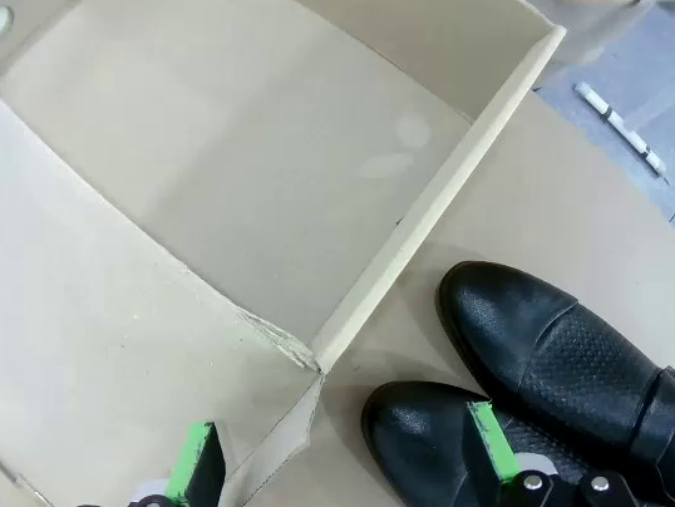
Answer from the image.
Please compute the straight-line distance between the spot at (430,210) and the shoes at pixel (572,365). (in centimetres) 14.2 centimeters
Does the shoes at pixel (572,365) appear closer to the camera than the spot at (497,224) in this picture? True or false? true
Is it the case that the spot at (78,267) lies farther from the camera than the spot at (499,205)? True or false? false
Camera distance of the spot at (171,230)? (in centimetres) 26.6 centimeters
